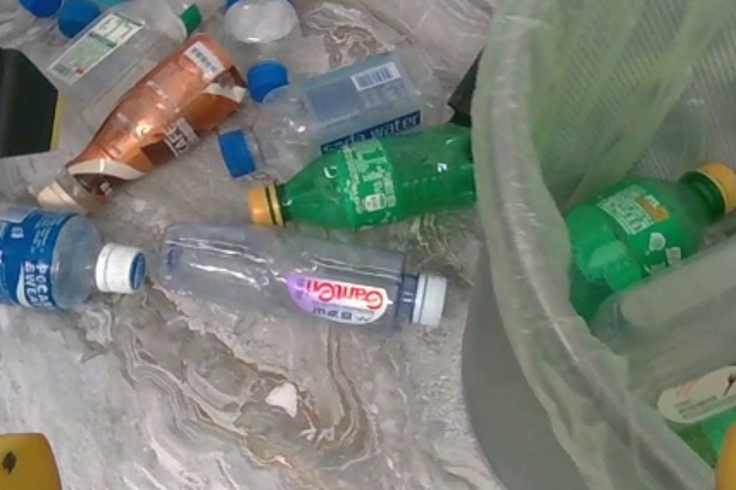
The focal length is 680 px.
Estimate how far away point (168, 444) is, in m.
0.414
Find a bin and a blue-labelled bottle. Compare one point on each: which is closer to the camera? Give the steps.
Bin: pixel (726, 7), depth ≈ 29.0 cm
Blue-labelled bottle: pixel (31, 257), depth ≈ 40.3 cm
Compare the depths: 29.0 < 40.3
Answer: bin
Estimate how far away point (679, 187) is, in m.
0.370
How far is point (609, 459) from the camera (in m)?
0.156
